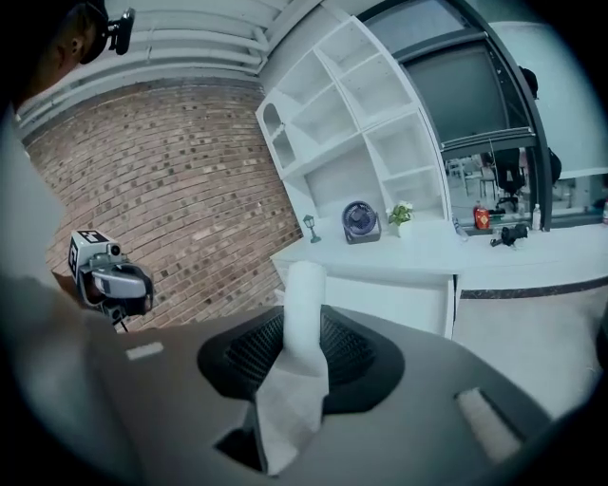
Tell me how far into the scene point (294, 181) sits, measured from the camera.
I'd say 1184 millimeters.

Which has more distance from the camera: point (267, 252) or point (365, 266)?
Point (267, 252), it's more distant.

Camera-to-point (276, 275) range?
I'd say 1180 millimeters.

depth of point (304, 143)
Maybe 889 millimeters.

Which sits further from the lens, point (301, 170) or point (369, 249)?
Point (301, 170), by depth.

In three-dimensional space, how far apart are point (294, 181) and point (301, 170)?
Roughly 158 millimeters.

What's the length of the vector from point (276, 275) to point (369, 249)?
roughly 831 millimeters

